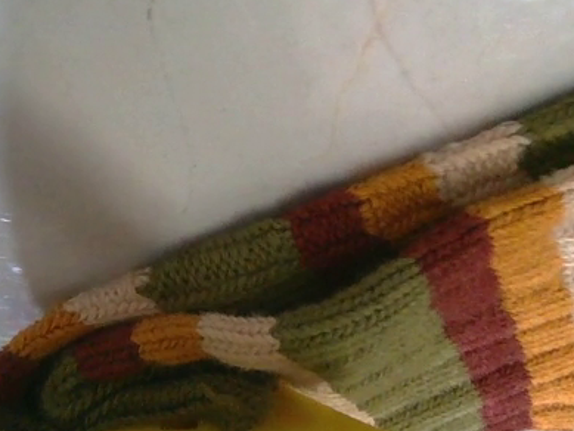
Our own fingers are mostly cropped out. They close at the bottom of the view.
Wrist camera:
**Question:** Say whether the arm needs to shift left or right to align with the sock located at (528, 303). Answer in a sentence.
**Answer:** To reach the sock located at (528, 303), the hand has to go right.

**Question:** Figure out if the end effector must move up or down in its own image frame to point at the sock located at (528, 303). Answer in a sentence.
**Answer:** Seen from the hand camera, aiming at the sock located at (528, 303) calls for a shift up.

